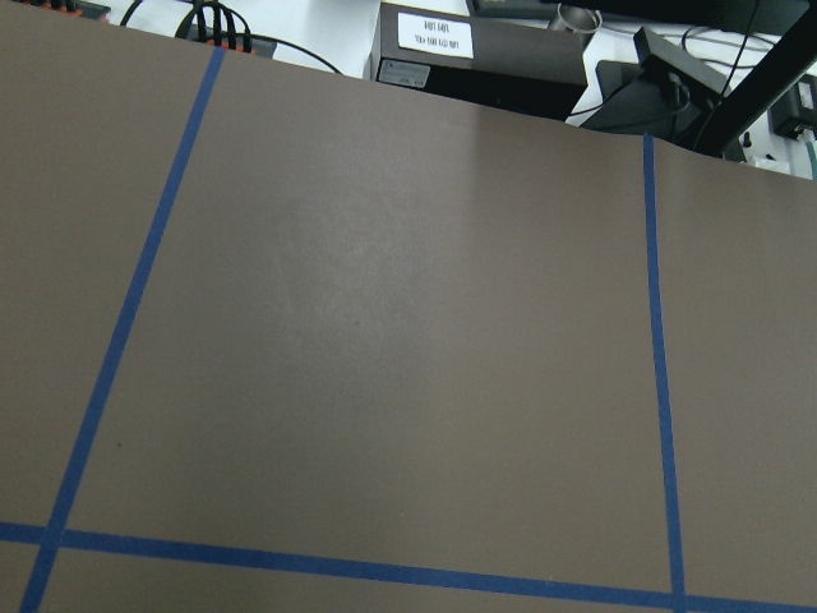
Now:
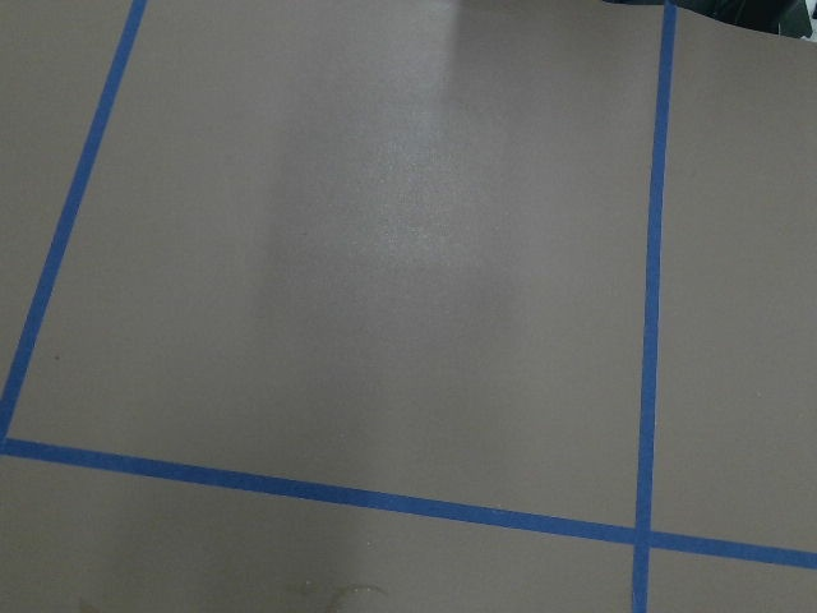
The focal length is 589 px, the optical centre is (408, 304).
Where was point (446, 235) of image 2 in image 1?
[481, 325]
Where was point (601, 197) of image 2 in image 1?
[609, 292]
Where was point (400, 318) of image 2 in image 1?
[447, 401]
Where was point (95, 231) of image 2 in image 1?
[156, 320]
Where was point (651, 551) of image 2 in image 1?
[688, 611]
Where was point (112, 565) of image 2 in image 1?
out of view
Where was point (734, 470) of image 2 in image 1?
[748, 535]
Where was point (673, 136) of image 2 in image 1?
[661, 241]
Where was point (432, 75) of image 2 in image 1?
[458, 186]
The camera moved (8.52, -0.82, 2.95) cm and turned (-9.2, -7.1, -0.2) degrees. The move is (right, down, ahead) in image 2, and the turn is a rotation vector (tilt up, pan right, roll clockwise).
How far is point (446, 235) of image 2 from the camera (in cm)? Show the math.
Same point in image 1: (481, 325)
Lens distortion: small
With the camera's turn undone = (481, 325) rotated by (9.2, 7.1, 0.2) degrees = (558, 230)
Shift in x = 558 - 446 = 112 px
Pixels from centre = 558 - 408 = 150 px
Depth = (focal length * move right - pixels from centre * move ahead) / shift = (589 * 8.52 - 150 * 2.95) / 112 = (5018.28 - 442.5) / 112 = 4575.78 / 112 = 40.9 cm
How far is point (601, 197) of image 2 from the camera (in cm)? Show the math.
Same point in image 1: (609, 292)
Lens distortion: small
With the camera's turn undone = (609, 292) rotated by (9.2, 7.1, 0.2) degrees = (699, 194)
Shift in x = 699 - 601 = 98 px
Pixels from centre = 699 - 408 = 291 px
Depth = (focal length * move right - pixels from centre * move ahead) / shift = (589 * 8.52 - 291 * 2.95) / 98 = (5018.28 - 858.45) / 98 = 4159.83 / 98 = 42.4 cm
